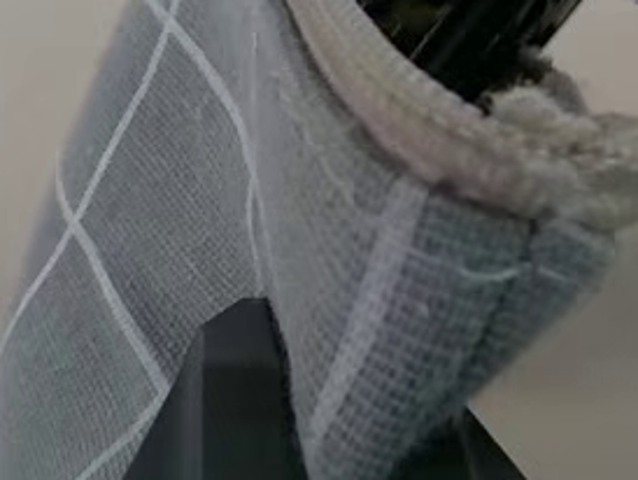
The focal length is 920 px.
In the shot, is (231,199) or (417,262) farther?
(231,199)

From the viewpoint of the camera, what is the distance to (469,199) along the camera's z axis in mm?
59

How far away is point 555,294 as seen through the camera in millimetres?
61

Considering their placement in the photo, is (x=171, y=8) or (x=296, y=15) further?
(x=171, y=8)

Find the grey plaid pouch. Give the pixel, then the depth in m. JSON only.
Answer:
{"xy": [161, 234], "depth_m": 0.117}

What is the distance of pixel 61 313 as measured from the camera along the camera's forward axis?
0.13 m

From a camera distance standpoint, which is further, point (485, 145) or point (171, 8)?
point (171, 8)

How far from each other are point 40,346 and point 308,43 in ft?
0.23

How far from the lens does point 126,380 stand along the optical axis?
115 mm

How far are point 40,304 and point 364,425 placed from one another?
0.08 m

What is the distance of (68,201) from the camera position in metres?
0.14

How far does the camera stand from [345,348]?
0.203ft

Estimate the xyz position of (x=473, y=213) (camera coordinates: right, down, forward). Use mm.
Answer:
(9, -2, 59)

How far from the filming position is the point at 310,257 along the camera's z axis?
0.216 feet

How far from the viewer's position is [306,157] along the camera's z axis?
69 mm

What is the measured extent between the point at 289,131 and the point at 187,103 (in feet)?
0.16

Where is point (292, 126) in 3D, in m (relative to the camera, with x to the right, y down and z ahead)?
(-0.002, -0.009, 0.073)
